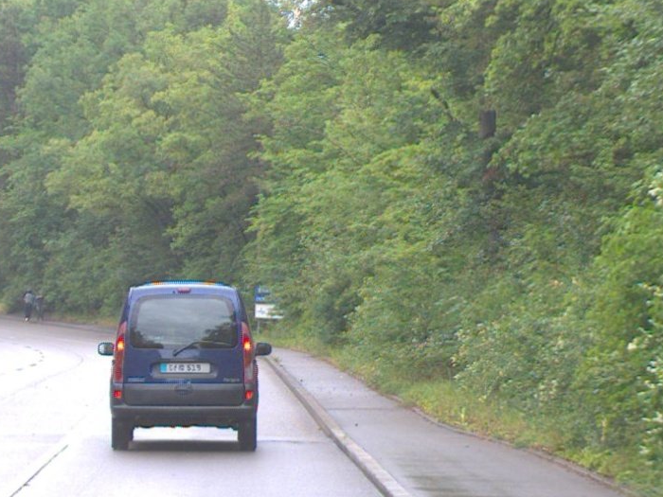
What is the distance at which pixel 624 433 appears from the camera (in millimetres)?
31387

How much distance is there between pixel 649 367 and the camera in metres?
26.5

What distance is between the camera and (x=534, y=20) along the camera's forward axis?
146ft

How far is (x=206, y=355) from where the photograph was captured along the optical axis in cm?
3441
